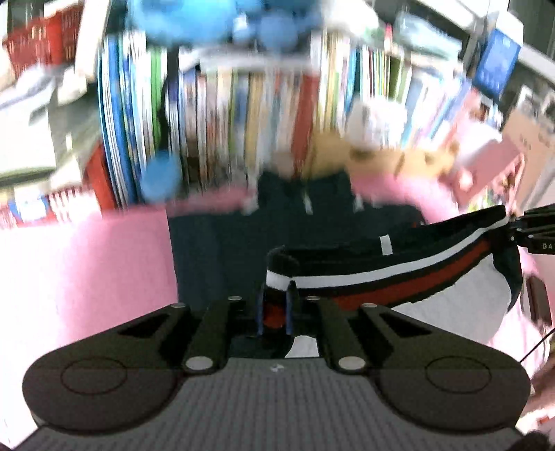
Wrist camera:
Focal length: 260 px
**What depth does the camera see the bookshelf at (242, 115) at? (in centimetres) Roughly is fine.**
approx. 42cm

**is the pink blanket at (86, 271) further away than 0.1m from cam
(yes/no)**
yes

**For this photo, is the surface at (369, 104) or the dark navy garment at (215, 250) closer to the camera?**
the dark navy garment at (215, 250)

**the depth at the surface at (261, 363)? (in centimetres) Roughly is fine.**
approx. 6cm

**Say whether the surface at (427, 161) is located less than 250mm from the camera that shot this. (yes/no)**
no

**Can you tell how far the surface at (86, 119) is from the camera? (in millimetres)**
approx. 275mm

